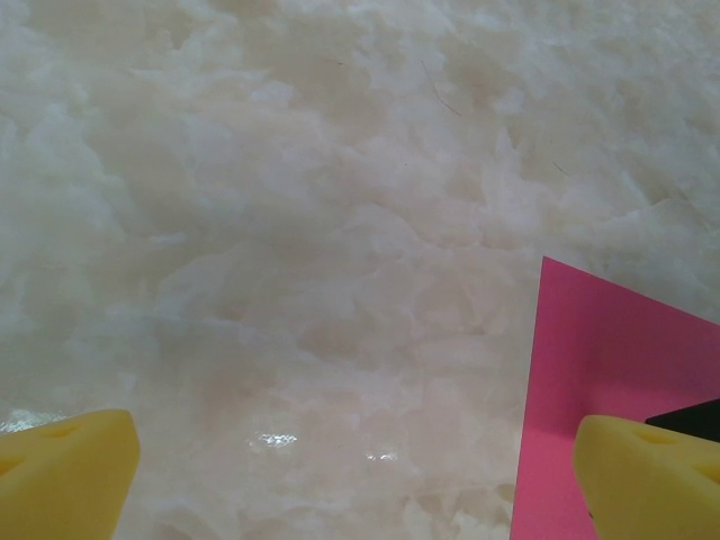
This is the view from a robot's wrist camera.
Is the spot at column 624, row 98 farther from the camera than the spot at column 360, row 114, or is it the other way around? The spot at column 624, row 98
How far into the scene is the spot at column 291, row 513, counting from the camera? 161 mm
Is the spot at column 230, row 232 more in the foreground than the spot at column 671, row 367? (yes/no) Yes
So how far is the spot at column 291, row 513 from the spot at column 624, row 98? 304 mm
